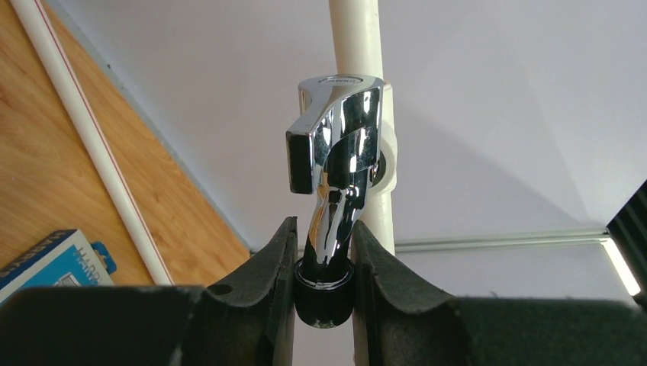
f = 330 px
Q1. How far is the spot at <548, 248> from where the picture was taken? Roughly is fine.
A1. around 0.86 m

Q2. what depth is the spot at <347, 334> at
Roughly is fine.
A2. around 0.82 m

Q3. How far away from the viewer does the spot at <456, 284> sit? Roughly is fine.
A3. around 0.84 m

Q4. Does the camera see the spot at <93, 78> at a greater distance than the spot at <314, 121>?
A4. yes

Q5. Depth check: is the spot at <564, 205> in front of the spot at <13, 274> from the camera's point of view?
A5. no

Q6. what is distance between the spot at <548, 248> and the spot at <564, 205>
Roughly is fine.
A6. around 0.14 m

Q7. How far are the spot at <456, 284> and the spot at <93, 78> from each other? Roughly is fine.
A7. around 0.86 m

